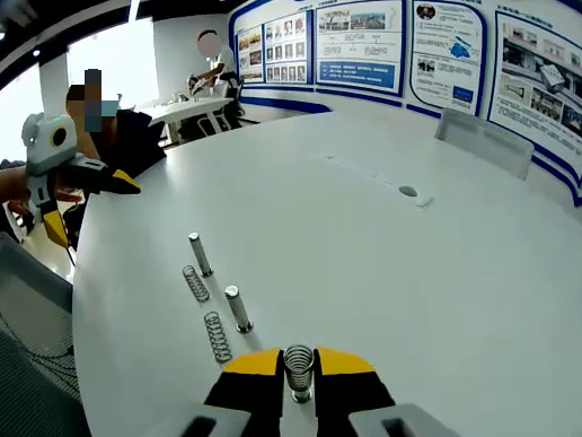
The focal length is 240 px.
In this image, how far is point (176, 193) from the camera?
0.45m

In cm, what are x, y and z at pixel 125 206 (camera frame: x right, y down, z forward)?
(-36.0, -3.4, 42.9)

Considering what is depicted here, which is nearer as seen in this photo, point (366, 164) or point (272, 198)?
point (272, 198)

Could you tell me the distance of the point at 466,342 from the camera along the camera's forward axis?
0.561 feet

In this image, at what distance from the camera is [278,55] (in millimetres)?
2938

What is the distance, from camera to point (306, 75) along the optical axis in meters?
2.71

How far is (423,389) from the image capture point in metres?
0.14

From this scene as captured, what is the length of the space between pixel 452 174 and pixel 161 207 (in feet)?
2.24

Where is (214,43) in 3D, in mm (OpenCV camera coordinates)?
(-860, -1966, 2032)

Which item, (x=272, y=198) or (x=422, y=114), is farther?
(x=422, y=114)

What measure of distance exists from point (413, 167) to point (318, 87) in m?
2.61

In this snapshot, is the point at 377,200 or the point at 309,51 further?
the point at 309,51

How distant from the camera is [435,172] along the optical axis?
1.694 ft

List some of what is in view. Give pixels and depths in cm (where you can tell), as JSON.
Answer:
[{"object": "mesh chair", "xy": [15, 387]}, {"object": "spring", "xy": [297, 370], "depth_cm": 9.6}]

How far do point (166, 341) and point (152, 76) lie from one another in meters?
4.68

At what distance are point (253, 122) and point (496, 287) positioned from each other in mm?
4532

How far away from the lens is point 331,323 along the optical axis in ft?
0.70

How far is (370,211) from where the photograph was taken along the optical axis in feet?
1.21
